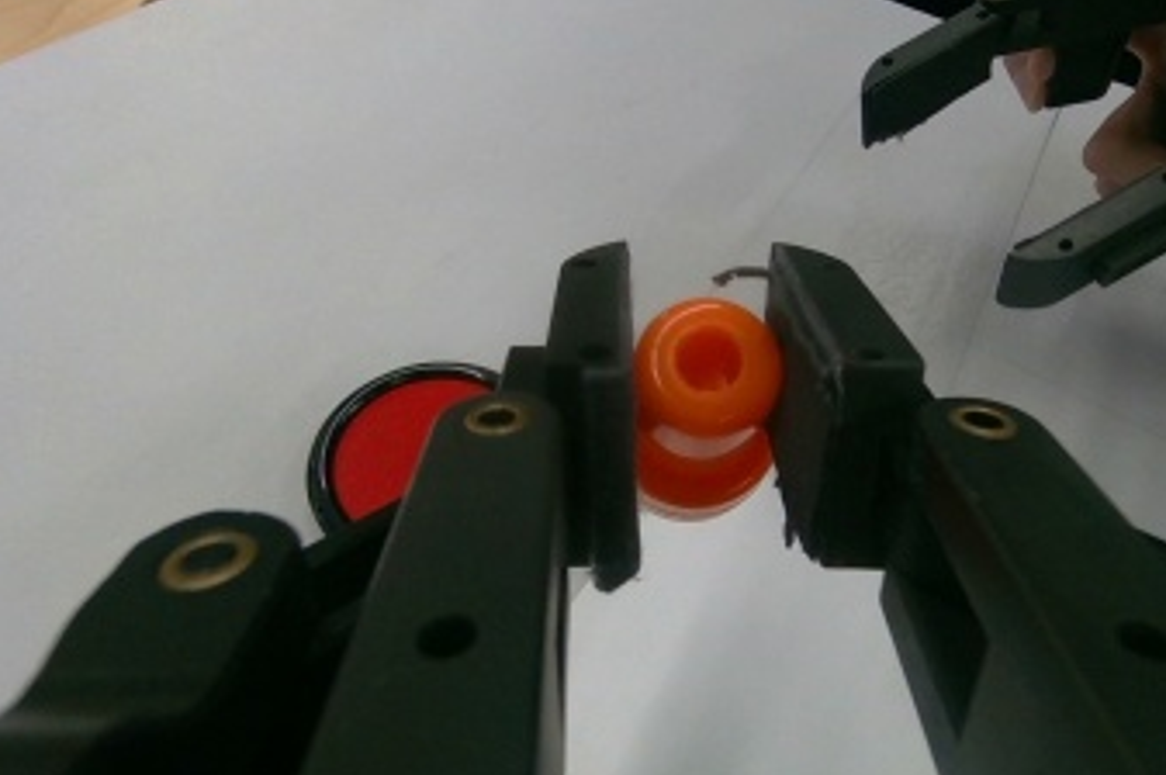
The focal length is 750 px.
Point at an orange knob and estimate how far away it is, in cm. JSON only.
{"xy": [711, 371], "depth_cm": 10.7}
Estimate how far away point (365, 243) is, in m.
0.27
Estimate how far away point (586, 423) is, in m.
0.08
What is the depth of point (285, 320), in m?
0.25
